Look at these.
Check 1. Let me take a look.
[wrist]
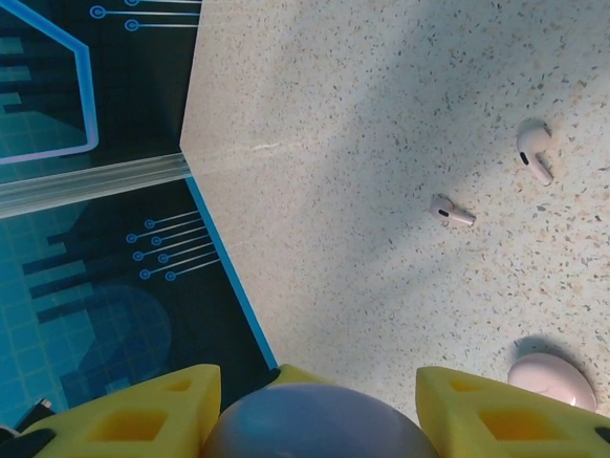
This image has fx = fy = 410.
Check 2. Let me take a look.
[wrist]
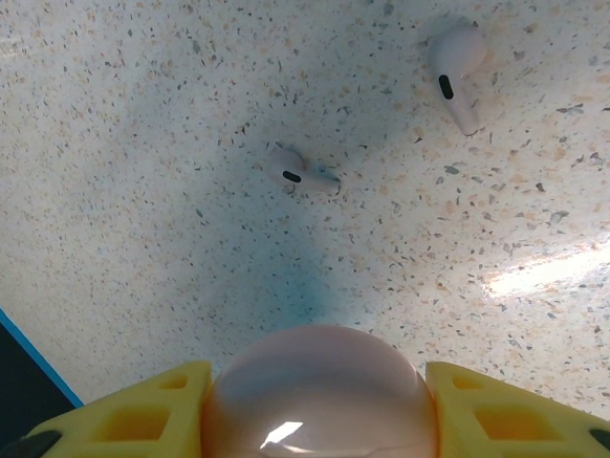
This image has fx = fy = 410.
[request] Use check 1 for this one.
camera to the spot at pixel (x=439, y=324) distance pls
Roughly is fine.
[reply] roughly 33 cm
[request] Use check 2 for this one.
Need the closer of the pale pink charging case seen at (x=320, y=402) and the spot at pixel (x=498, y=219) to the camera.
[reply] the pale pink charging case seen at (x=320, y=402)
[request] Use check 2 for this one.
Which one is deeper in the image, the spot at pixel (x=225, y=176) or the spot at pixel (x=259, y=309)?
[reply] the spot at pixel (x=259, y=309)
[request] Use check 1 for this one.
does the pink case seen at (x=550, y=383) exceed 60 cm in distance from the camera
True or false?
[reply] false
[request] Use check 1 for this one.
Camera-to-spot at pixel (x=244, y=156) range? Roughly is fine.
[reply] roughly 55 cm
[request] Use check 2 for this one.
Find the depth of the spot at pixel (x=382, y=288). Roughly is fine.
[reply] roughly 19 cm
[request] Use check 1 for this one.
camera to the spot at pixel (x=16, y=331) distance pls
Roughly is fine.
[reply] roughly 63 cm
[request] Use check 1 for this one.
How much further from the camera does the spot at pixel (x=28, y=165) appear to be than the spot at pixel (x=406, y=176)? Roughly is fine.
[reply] roughly 36 cm
